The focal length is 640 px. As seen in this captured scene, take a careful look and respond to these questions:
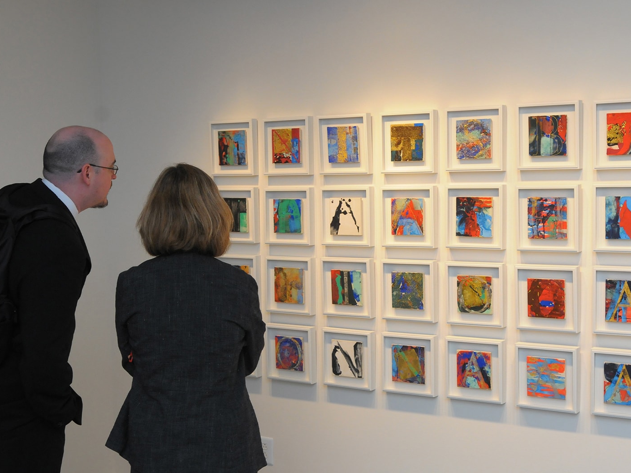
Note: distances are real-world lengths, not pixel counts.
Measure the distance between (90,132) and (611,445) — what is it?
7.29 feet

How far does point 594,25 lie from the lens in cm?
240

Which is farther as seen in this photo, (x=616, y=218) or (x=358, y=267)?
(x=358, y=267)

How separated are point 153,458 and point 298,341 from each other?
4.00 feet

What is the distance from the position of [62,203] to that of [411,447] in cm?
179

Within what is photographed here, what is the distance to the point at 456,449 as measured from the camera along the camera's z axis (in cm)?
274

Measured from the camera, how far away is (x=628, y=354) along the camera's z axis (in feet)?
7.82

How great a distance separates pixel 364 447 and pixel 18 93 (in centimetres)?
230

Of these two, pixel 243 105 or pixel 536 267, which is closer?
pixel 536 267

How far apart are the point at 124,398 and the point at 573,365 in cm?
232

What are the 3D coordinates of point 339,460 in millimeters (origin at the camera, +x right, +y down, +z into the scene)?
(109, 1037, 2976)

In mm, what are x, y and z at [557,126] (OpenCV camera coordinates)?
(914, -414, 2437)

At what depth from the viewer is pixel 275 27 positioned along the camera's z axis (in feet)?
9.69

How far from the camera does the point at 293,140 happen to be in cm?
292

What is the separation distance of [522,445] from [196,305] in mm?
1568

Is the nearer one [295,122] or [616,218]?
[616,218]

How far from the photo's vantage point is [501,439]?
2.65m

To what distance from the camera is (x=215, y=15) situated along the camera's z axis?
309cm

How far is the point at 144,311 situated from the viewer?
1831 mm

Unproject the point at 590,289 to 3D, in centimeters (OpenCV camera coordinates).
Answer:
(105, 20, 245)

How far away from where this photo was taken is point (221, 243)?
189cm
